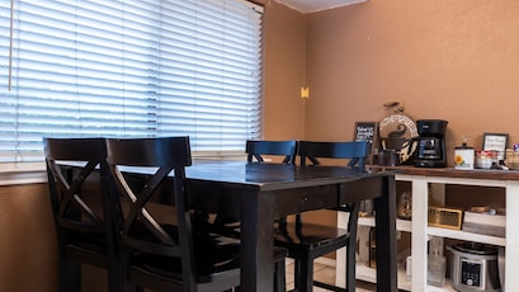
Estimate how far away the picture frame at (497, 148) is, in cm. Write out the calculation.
Opposite edges: (481, 146), (508, 146)
Actual size ≈ 16.9 cm
Size in the image = 508 − 481 = 27 px
Focal length ≈ 410 px
Depth = focal length × actual size / size in the image = 410 × 16.9 / 27 = 256.6 cm
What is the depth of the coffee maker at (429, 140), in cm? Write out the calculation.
Opposite edges: (431, 119), (431, 166)
Actual size ≈ 31.2 cm
Size in the image = 166 − 119 = 47 px
Depth = focal length × actual size / size in the image = 410 × 31.2 / 47 = 272.2 cm
